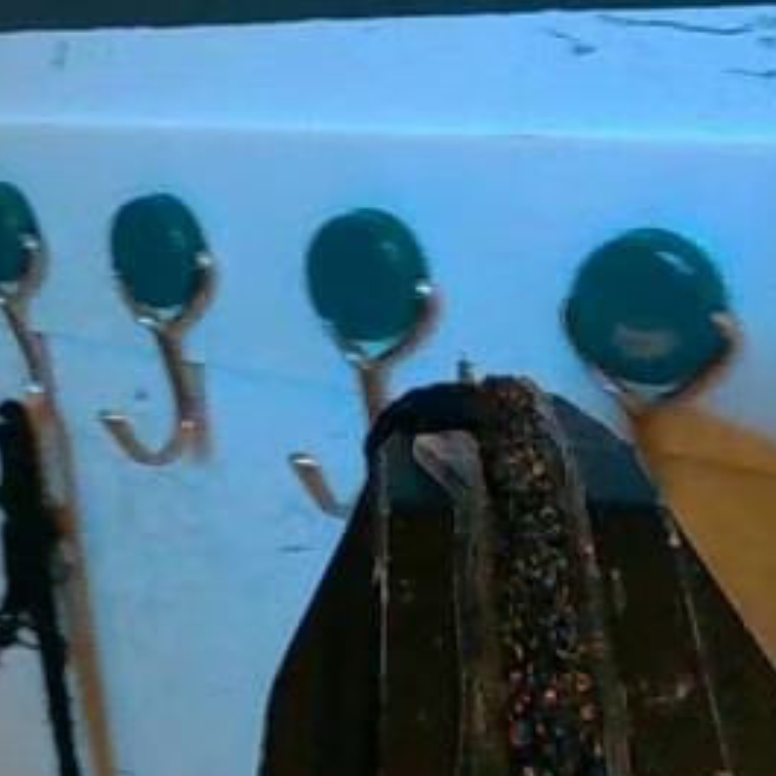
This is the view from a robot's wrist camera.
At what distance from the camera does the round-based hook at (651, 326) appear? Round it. Approx. 0.14 meters.
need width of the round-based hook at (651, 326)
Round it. Approx. 0.02 meters.
